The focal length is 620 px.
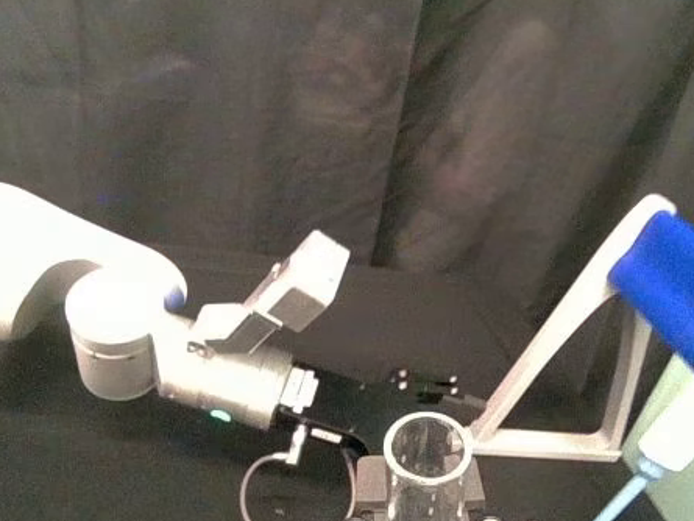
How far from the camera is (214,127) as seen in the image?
0.760 metres

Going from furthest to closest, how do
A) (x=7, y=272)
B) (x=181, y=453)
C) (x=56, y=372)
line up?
(x=56, y=372), (x=181, y=453), (x=7, y=272)

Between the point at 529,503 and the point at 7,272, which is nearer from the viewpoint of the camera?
the point at 7,272

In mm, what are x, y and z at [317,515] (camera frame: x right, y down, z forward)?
(-23, 202, 480)

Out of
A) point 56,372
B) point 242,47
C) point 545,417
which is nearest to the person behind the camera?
point 56,372

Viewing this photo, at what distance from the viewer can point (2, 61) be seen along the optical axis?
710 millimetres

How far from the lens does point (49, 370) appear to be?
0.563 meters

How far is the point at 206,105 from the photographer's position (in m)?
0.747

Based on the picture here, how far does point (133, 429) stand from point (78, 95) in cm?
41.8

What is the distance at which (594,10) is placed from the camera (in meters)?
0.752

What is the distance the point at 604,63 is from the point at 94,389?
0.706 metres

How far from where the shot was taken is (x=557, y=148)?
32.82 inches

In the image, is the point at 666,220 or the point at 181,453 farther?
the point at 181,453

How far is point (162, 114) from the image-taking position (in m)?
0.749

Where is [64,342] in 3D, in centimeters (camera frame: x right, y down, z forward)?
(-27.4, 8.0, 60.3)

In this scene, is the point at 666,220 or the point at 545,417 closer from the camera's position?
the point at 666,220

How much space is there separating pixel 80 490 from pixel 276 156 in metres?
0.458

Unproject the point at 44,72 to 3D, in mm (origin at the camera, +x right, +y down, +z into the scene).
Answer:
(-345, -214, 719)

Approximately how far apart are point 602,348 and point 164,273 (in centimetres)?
74.3

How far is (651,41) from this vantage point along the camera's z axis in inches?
30.39

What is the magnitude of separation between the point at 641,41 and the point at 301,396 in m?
0.651

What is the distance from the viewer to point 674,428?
35.5 cm

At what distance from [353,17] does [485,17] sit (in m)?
0.168
